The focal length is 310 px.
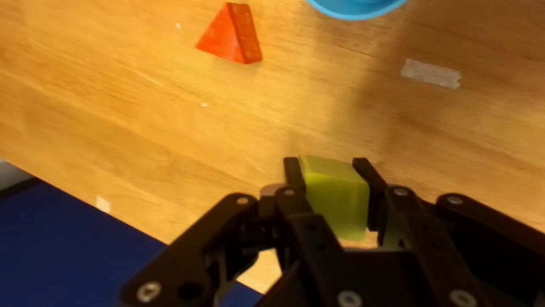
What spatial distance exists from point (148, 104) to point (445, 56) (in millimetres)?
296

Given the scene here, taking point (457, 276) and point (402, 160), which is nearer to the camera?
point (457, 276)

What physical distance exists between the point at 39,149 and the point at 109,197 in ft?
0.449

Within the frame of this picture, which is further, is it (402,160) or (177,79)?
(177,79)

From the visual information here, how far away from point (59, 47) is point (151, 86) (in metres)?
0.138

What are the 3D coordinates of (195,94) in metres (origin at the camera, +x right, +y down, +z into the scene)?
(-0.082, -0.063, 0.326)

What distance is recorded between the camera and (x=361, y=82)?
0.258 metres

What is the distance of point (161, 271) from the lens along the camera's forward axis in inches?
3.30

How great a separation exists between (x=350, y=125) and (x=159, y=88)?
0.208 m

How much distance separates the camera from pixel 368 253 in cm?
9.5

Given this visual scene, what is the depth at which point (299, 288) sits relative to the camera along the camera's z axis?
0.268ft

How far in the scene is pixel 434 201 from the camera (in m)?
0.269

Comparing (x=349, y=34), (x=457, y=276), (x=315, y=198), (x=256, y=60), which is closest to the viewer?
(x=457, y=276)

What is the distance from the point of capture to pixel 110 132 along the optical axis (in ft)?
1.293

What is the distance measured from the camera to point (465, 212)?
11.3 cm

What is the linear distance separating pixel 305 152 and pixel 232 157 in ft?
0.271

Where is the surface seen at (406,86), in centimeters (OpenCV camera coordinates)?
(10.4, -5.4, 24.6)

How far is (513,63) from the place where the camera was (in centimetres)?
21.6

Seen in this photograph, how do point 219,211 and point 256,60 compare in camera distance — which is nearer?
point 219,211

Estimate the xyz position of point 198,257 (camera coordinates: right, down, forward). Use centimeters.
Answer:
(-2.2, 2.9, 8.9)

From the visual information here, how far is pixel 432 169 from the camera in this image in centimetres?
26.1

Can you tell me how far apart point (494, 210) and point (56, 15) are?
45.1cm

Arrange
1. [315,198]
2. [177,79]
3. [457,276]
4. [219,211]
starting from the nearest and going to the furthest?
[457,276] → [219,211] → [315,198] → [177,79]
